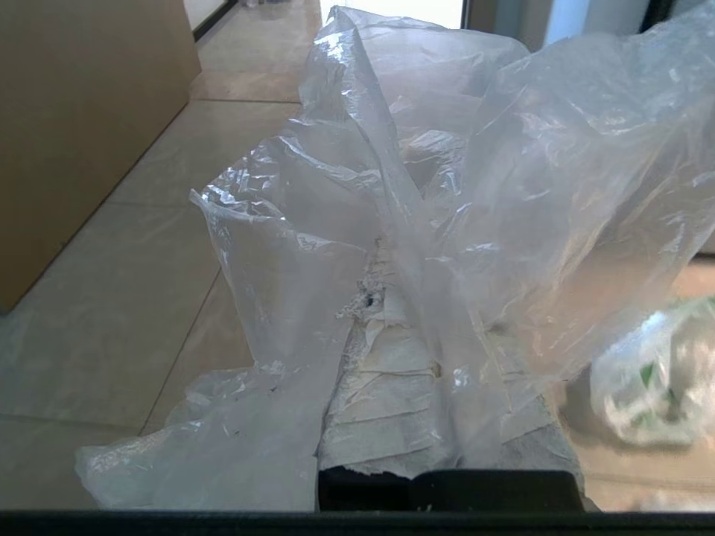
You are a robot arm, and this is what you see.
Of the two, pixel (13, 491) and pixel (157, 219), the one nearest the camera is pixel (13, 491).
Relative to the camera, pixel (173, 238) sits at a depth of 1174 millimeters.
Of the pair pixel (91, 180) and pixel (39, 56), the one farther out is pixel (91, 180).
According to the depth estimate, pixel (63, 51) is 1119 millimeters from the camera.
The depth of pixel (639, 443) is 734 millimeters.
